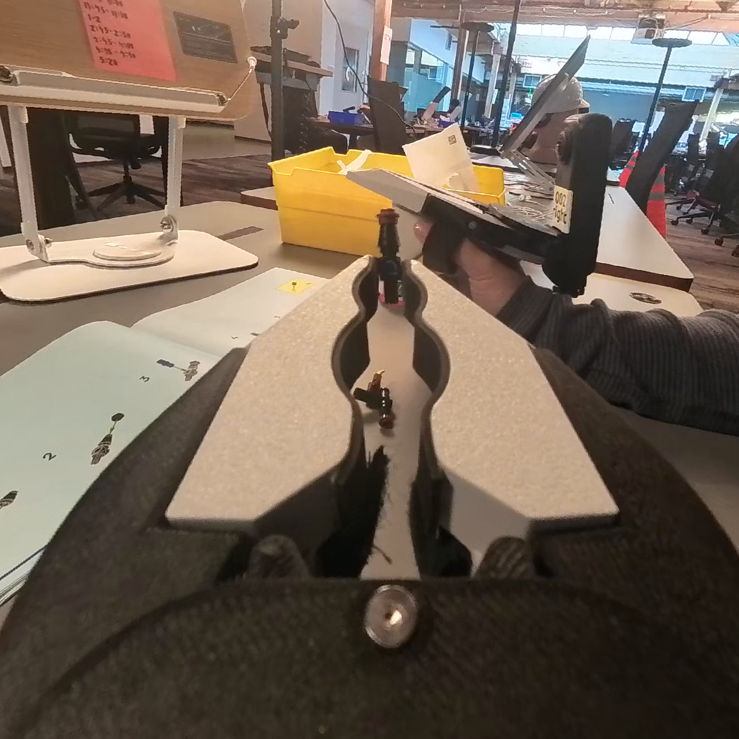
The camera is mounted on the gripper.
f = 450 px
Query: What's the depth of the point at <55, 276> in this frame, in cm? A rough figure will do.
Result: Around 42 centimeters.
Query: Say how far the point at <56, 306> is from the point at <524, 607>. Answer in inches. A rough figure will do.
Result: Around 17 inches.
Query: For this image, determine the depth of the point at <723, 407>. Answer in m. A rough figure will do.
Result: Around 0.28 meters.
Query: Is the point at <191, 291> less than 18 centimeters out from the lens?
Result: No.
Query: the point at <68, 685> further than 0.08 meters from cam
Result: No.
